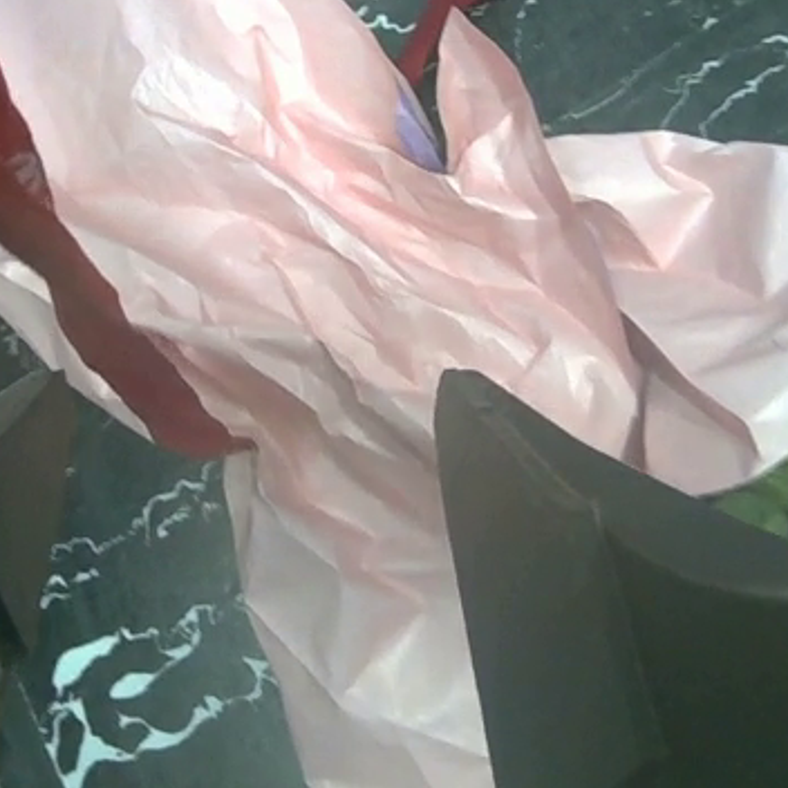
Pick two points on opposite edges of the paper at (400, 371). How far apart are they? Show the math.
Real size ≈ 16.7 cm
Opposite edges: (282, 690), (514, 67)
Size in pixels = √((514 - 282)² + (690 - 67)²) = 665 px
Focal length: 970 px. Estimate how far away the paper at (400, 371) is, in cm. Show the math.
Distance from the camera = focal length · real size / size in pixels = 970 · 16.7 / 665 = 24.4 cm
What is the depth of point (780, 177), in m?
0.240
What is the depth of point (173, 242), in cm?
26.4
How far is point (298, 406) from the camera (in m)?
0.238
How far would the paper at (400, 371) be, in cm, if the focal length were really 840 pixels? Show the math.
Distance from the camera = focal length · real size / size in pixels = 840 · 16.7 / 665 = 21.1 cm
